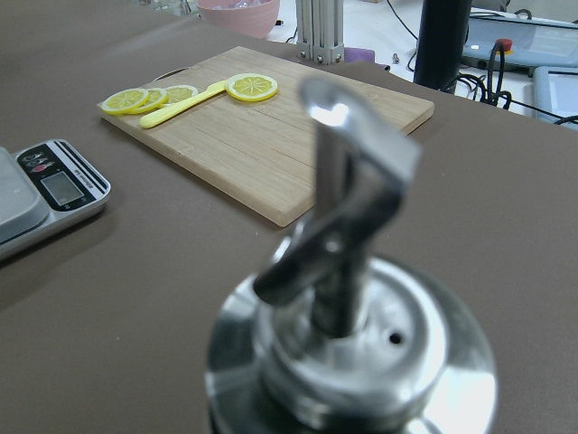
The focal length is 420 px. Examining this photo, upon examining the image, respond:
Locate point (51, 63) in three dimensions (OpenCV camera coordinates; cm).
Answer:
(-39.7, -25.3, 69.4)

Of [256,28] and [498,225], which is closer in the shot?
[498,225]

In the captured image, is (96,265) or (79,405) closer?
(79,405)

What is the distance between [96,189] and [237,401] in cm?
29.2

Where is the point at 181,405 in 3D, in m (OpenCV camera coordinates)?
(-0.062, 0.108, 0.237)

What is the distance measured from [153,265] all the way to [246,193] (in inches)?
3.79

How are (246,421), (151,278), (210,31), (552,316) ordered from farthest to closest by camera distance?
(210,31), (151,278), (552,316), (246,421)

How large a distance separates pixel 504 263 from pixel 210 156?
10.62 inches

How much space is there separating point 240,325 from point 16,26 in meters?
1.041

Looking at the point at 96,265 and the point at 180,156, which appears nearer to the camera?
the point at 96,265

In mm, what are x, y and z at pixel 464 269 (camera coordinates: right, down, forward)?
(124, 38, 296)

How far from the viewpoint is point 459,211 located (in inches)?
13.52

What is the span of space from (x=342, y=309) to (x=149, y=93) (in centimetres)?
45.5

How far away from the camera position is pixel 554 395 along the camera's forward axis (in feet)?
0.739

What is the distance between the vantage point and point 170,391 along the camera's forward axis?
0.802 ft

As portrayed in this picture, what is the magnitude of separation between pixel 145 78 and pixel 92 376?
1.565ft

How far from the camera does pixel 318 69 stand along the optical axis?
0.573 metres

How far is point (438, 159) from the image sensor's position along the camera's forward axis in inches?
15.78

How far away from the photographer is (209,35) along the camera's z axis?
29.19 inches

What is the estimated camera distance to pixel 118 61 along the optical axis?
2.220ft

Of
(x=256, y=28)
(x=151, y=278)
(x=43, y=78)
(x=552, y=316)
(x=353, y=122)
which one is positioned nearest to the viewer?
(x=353, y=122)

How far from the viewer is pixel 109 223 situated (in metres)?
0.365

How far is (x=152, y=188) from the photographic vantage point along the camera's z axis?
0.401 meters
